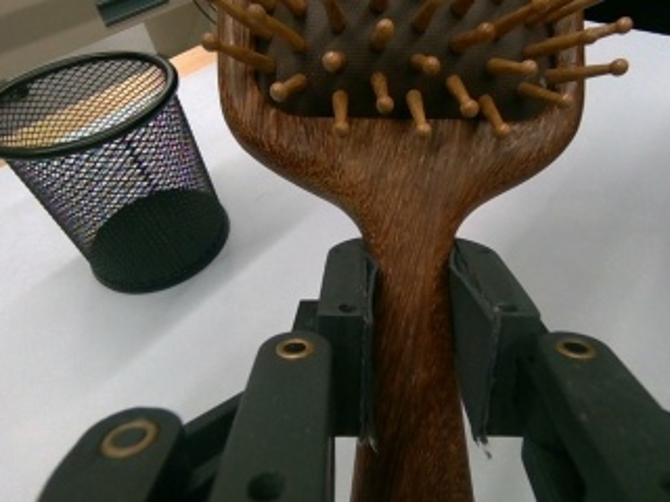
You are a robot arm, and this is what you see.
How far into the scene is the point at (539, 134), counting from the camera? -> 0.084 m
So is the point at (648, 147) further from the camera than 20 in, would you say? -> No
